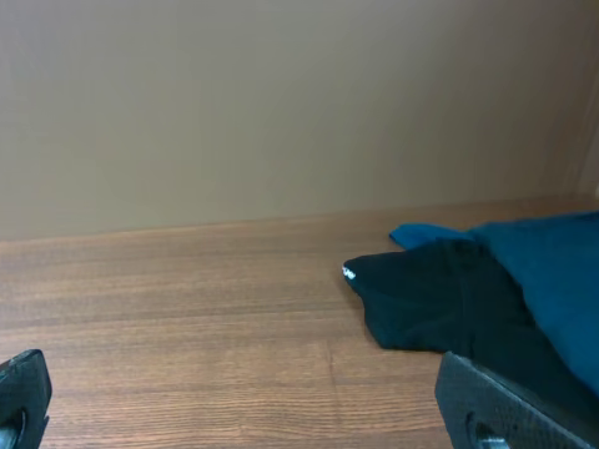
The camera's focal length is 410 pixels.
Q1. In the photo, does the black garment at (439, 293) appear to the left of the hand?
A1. No.

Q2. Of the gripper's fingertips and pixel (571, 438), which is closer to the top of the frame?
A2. The gripper's fingertips.

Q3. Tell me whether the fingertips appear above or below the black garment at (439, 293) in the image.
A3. Below.

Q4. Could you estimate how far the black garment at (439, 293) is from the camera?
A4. Roughly 15.5 inches.

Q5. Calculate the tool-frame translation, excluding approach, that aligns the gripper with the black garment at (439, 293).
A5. 7.2 inches right, then 6.1 inches down.

